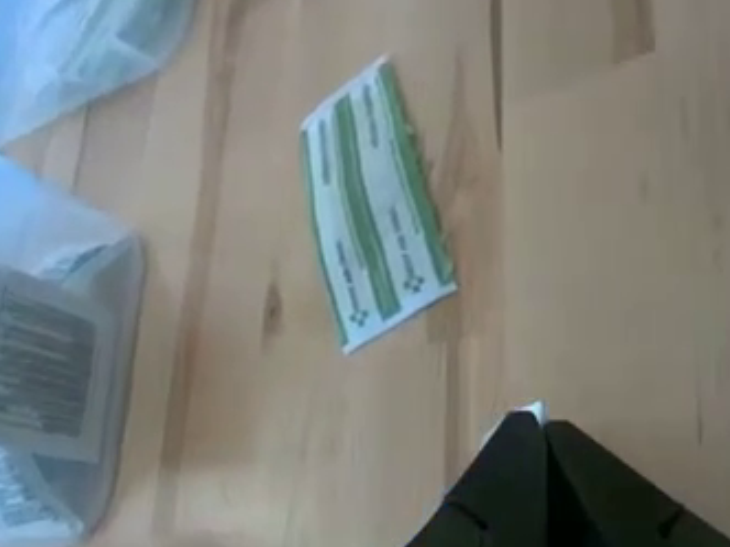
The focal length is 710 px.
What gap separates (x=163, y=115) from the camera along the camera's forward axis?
1.048ft

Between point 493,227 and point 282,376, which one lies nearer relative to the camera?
point 493,227

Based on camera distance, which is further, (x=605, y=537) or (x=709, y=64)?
(x=709, y=64)

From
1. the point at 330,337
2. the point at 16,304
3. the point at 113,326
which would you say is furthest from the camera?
the point at 113,326

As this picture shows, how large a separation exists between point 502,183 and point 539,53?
0.038 metres

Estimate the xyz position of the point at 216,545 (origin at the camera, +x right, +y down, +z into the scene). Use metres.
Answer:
(-0.042, 0.080, 0.211)

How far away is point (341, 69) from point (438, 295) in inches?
3.92

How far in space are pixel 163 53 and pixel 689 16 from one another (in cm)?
23.5

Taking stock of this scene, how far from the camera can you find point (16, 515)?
0.261 m

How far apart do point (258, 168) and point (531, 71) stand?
0.356 feet

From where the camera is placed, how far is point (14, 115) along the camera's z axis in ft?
1.314

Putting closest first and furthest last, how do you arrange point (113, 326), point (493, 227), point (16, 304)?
point (493, 227)
point (16, 304)
point (113, 326)

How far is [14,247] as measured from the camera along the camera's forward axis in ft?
0.829

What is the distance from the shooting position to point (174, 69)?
327 mm

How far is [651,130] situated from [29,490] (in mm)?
224

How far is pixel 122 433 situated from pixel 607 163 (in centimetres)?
19.1

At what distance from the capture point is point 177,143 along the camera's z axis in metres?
0.305

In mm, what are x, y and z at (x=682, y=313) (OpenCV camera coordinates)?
(66, 8, 139)

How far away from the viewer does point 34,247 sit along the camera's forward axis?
259 mm

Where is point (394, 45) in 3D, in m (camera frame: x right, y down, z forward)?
(0.010, -0.072, 0.232)

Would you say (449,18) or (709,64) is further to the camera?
(449,18)

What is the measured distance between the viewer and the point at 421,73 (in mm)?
220

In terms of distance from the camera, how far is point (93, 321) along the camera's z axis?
0.881ft
